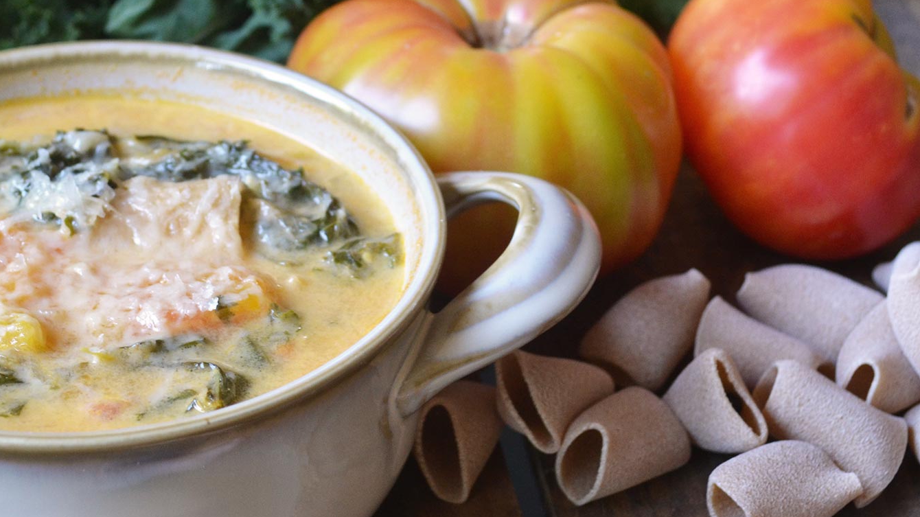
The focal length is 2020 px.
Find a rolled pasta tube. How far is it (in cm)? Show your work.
Position in the image: (776, 495)
Edges: (708, 515), (853, 473)
Apparent size = √((853 - 708)² + (515 - 473)²) = 151 px
Real size ≈ 3.0 cm
Distance from the camera = focal length · real size / apparent size = 2020 · 3.0 / 151 = 40.1 cm
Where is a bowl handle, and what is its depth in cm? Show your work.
Position in the image: (509, 279)
Edges: (410, 414), (564, 191)
Apparent size = √((564 - 410)² + (414 - 191)²) = 271 px
Real size ≈ 5.1 cm
Distance from the camera = focal length · real size / apparent size = 2020 · 5.1 / 271 = 38.0 cm
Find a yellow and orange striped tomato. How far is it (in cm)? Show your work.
Position in the image: (513, 82)
Edges: (338, 5), (678, 156)
Apparent size = √((678 - 338)² + (156 - 5)²) = 372 px
Real size ≈ 8.4 cm
Distance from the camera = focal length · real size / apparent size = 2020 · 8.4 / 372 = 45.6 cm
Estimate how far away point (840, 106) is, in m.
0.468
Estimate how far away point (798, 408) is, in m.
0.418
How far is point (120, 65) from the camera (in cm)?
43.9
